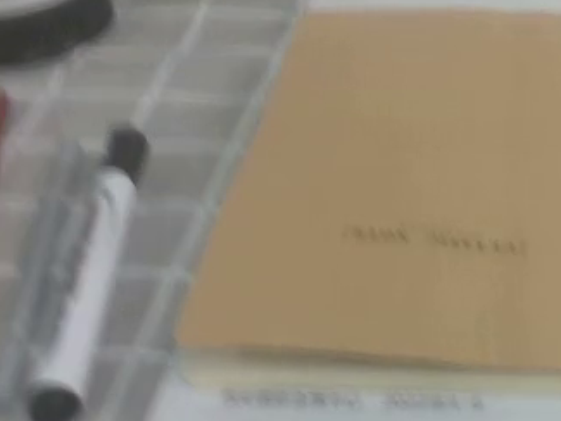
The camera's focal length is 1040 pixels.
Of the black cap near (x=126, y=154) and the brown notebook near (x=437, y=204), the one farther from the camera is the black cap.
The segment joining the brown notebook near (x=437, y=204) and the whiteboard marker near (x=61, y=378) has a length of 13 centimetres.
